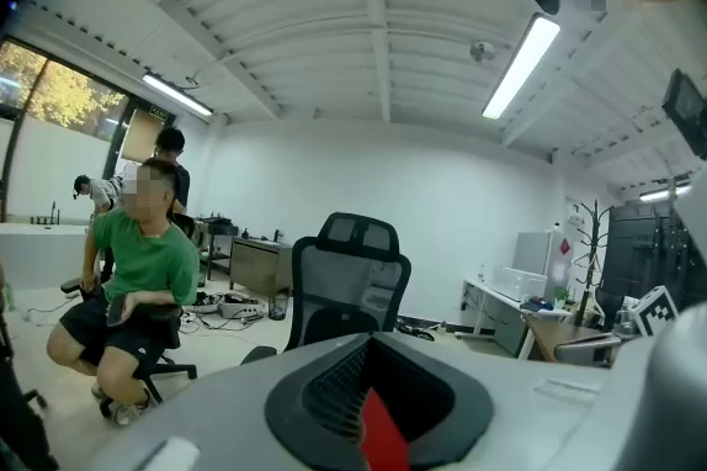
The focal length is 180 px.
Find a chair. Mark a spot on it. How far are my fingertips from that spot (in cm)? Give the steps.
Where the fingertips would meet: pixel (377, 328), depth ≈ 11.0 cm
Chair: pixel (347, 278), depth ≈ 73.2 cm
Ahead = object depth - fingertip depth = 73.2 - 11.0 = 62.2 cm
Right of the fingertips ≈ -7.6 cm
Down from the fingertips ≈ 8.4 cm
Distance = sqrt(ahead^2 + right^2 + down^2) = sqrt(62.2^2 + (-7.6)^2 + 8.4^2) = 63.2 cm
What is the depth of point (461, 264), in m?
2.129
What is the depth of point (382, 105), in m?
1.911
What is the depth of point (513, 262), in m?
2.003
